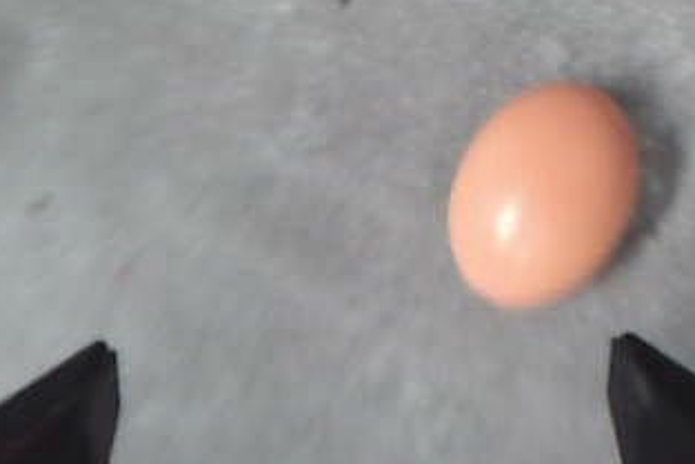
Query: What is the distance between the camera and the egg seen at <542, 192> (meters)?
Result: 0.240 m
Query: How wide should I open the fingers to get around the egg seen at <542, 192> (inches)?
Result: 1.8 in
